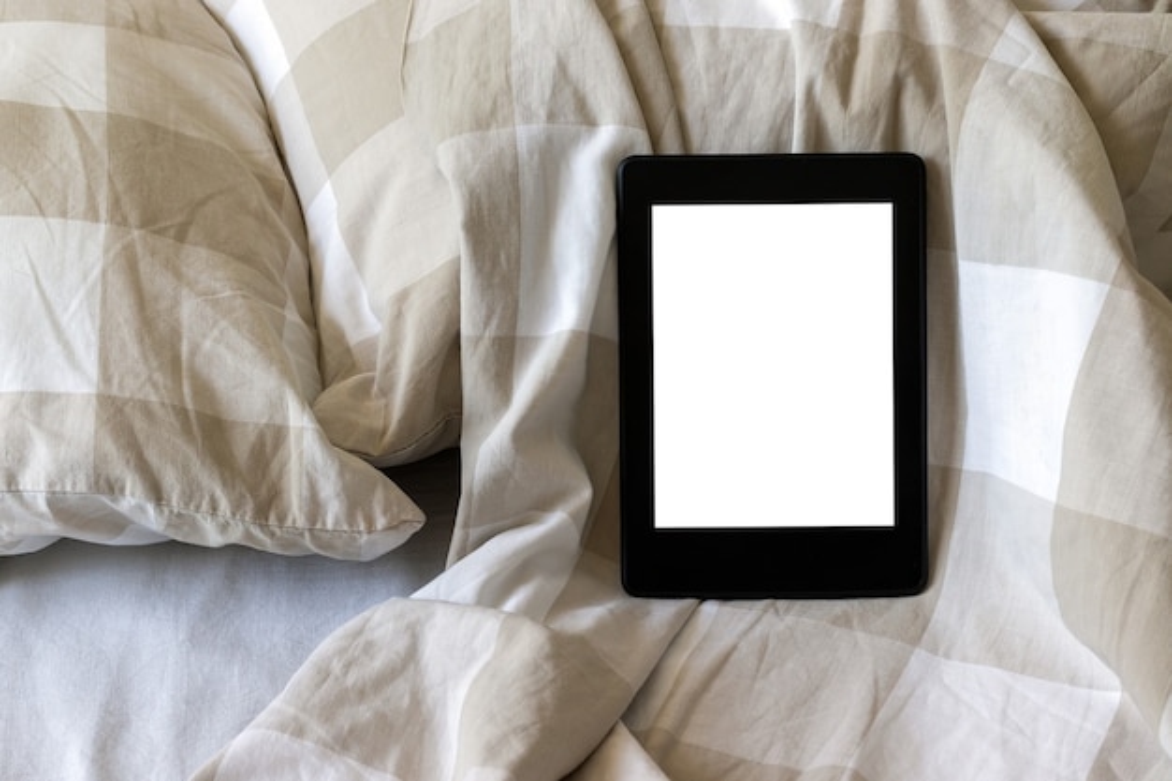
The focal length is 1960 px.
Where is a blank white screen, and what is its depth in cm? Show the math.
Pixel: (772, 364)
Opposite edges: (772, 206), (776, 525)
Size in pixels = sqrt((776 - 772)^2 + (525 - 206)^2) = 319 px
Physical size ≈ 12.2 cm
Distance = focal length * physical size / size in pixels = 1960 * 12.2 / 319 = 75.0 cm
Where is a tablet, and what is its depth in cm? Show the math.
Pixel: (772, 375)
Opposite edges: (768, 158), (776, 596)
Size in pixels = sqrt((776 - 768)^2 + (596 - 158)^2) = 438 px
Physical size ≈ 16.8 cm
Distance = focal length * physical size / size in pixels = 1960 * 16.8 / 438 = 75.2 cm
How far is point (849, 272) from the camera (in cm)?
75.4
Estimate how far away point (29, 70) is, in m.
0.752
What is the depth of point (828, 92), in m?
0.753
